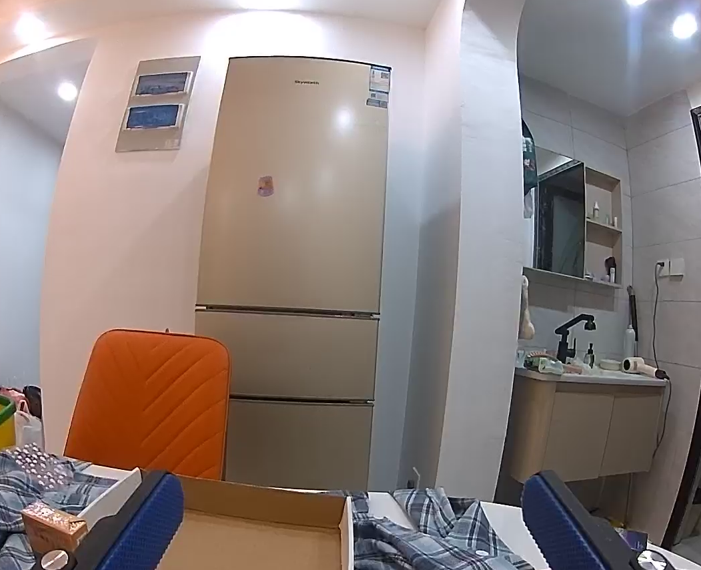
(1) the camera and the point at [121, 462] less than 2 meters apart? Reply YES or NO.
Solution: YES
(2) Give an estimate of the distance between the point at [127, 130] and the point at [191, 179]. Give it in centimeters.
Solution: Around 43.7 centimeters, point to point.
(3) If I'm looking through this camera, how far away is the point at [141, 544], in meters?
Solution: Close to 0.069 meters.
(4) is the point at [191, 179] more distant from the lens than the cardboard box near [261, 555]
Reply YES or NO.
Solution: YES
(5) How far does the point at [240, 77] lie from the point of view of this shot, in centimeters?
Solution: About 113.0 centimeters from the camera.
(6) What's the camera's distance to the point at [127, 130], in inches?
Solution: Roughly 61.6 inches.
